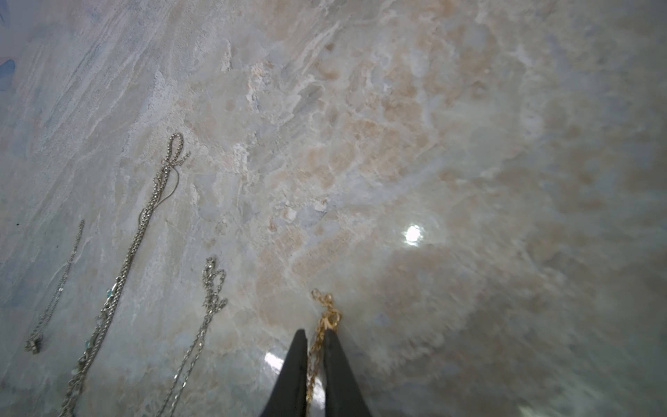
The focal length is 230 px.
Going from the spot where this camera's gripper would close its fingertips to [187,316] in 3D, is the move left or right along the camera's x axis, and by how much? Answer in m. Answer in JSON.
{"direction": "left", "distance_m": 0.077}

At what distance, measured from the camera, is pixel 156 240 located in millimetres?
160

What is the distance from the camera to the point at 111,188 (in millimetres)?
196

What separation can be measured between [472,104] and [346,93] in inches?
2.27

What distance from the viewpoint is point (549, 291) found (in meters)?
0.076

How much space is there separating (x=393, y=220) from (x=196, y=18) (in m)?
0.223

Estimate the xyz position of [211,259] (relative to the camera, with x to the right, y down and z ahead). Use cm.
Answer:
(-6.1, 2.7, 13.4)

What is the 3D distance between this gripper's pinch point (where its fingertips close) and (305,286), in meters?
0.023

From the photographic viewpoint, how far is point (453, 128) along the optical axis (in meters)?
0.098

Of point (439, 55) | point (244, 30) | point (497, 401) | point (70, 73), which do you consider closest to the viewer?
point (497, 401)

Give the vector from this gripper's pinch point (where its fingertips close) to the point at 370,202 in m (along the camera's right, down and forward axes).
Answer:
(0.022, -0.053, 0.010)

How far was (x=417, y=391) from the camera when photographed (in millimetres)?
85

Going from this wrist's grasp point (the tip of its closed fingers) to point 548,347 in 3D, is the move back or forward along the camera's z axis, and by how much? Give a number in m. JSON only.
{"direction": "back", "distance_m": 0.022}

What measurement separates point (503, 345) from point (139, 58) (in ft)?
1.062

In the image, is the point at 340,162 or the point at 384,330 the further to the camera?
the point at 340,162

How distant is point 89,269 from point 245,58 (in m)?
0.196

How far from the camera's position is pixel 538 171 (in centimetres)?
8.3

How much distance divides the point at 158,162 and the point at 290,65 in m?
0.120

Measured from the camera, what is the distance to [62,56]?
31.1cm

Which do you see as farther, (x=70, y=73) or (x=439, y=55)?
(x=70, y=73)

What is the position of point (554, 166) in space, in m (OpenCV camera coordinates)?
(0.083, -0.014, 0.082)

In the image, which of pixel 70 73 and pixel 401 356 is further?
pixel 70 73

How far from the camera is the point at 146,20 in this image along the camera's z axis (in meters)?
0.231

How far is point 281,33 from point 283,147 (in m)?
0.075

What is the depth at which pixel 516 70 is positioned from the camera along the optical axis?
0.092 m

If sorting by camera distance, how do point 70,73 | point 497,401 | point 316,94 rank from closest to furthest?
point 497,401 < point 316,94 < point 70,73

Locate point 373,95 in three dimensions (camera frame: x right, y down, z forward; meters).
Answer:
(0.027, -0.052, 0.115)
